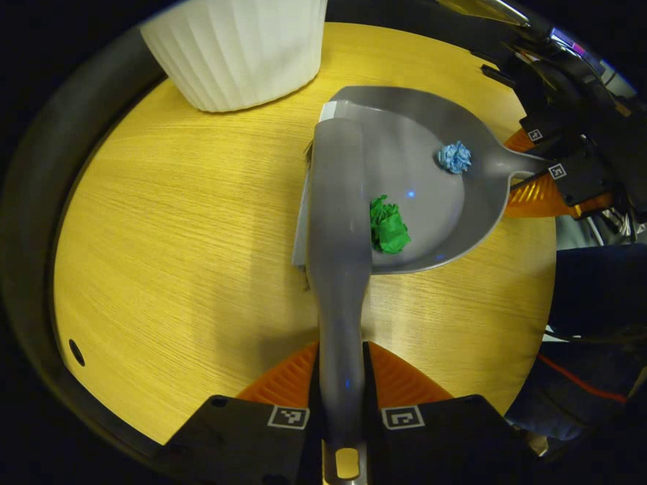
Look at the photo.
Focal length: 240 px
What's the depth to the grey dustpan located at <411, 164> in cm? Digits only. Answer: 18.8
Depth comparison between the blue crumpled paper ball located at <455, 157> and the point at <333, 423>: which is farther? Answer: blue crumpled paper ball located at <455, 157>
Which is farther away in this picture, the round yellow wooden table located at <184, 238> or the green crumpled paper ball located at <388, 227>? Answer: round yellow wooden table
